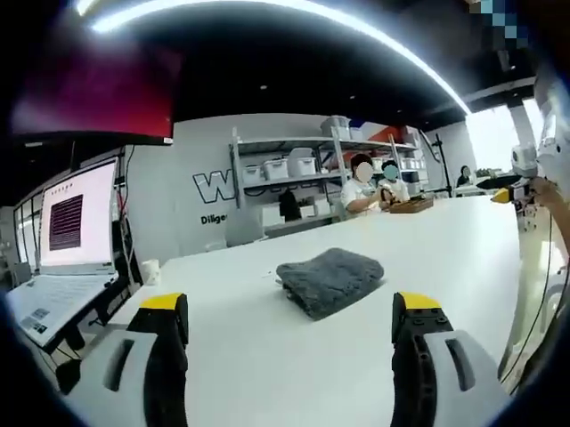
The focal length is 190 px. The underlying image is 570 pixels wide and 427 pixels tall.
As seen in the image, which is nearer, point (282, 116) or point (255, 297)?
point (255, 297)

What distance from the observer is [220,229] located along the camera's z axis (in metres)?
2.65

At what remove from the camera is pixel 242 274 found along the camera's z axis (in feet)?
1.90

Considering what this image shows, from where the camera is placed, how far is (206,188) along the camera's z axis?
2.60m

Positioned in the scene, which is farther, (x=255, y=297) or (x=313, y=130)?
(x=313, y=130)

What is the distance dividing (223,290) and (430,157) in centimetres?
591.1

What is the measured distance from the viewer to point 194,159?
254.9 cm

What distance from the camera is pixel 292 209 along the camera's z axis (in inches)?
108.21

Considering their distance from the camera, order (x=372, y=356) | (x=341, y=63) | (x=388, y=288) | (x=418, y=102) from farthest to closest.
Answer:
(x=418, y=102) > (x=341, y=63) > (x=388, y=288) > (x=372, y=356)

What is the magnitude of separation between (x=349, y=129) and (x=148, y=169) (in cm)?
335.7

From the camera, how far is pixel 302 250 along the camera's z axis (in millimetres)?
775

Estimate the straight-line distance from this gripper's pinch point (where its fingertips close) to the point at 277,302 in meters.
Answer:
0.28

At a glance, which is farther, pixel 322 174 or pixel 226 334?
pixel 322 174

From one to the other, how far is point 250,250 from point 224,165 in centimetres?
212.8

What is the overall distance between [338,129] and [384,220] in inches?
85.08

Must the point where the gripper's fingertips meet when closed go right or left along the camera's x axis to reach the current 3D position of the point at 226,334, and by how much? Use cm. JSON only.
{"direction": "left", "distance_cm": 10.3}

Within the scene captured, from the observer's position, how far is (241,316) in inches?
12.79

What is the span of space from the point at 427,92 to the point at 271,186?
4.03 meters

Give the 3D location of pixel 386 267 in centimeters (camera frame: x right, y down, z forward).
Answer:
(25.4, 13.8, 42.4)

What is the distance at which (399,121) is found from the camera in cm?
394.7

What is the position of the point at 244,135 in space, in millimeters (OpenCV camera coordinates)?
(-713, -1276, 2839)

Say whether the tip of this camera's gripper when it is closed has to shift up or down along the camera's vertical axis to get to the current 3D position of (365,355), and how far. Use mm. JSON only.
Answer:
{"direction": "down", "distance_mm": 129}

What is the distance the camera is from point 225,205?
2.69 meters

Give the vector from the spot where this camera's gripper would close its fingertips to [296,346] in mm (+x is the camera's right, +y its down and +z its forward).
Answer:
(14, 141, 98)

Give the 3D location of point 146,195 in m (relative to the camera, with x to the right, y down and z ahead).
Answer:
(-2.148, -0.280, 2.262)

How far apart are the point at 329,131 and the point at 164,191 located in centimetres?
278.6

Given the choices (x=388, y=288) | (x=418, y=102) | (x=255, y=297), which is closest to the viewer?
(x=388, y=288)
